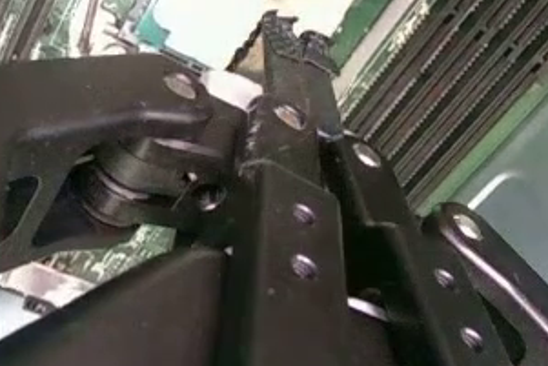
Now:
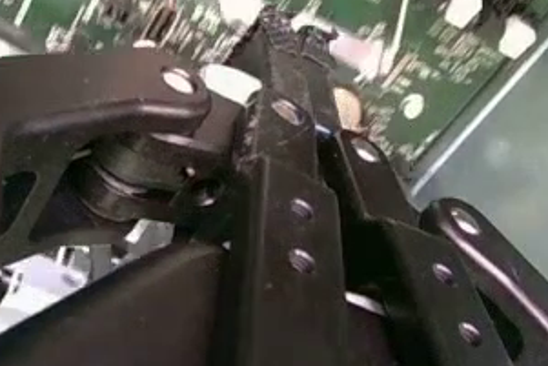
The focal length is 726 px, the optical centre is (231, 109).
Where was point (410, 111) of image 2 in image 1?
hidden
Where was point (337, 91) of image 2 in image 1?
hidden
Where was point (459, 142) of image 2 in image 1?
hidden
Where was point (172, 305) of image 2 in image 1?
on the gripper
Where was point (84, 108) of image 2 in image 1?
on the gripper
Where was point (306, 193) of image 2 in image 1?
on the gripper
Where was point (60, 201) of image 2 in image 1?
on the gripper
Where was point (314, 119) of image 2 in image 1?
on the gripper
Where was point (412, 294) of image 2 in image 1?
on the gripper
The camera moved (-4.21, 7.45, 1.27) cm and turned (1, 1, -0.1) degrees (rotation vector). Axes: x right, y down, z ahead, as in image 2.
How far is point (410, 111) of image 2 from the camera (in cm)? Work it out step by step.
In image 1: hidden, so can't triangulate
Depth by eye ≈ 24.1 cm
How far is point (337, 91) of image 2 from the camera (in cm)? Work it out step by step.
In image 1: hidden, so can't triangulate
Depth by eye ≈ 23.2 cm
